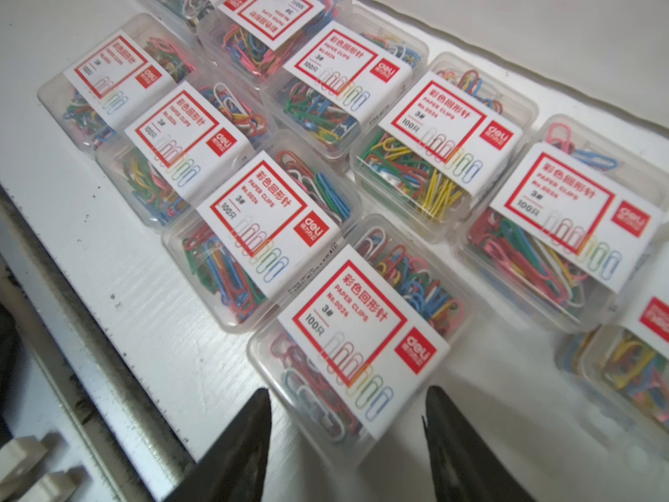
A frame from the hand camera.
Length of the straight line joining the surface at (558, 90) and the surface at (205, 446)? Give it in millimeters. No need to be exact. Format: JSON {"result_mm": 227}
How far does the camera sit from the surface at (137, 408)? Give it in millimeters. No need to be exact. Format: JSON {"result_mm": 120}
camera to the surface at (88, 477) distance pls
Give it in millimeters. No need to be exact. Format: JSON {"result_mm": 112}
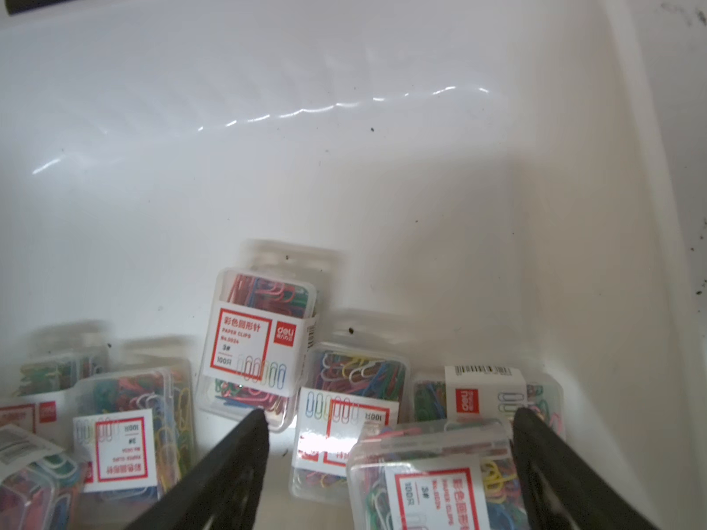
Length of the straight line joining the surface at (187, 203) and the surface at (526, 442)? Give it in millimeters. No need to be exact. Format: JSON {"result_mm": 208}
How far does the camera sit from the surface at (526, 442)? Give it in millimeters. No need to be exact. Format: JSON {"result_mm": 87}
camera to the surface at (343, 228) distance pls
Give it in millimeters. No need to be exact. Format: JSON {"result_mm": 173}
